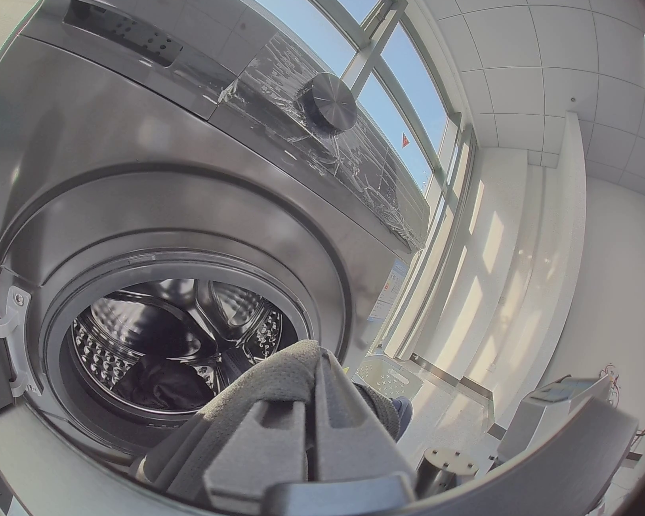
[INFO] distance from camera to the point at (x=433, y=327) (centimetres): 212.7
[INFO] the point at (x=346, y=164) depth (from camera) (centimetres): 19.4
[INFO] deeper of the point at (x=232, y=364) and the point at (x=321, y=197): point at (x=232, y=364)
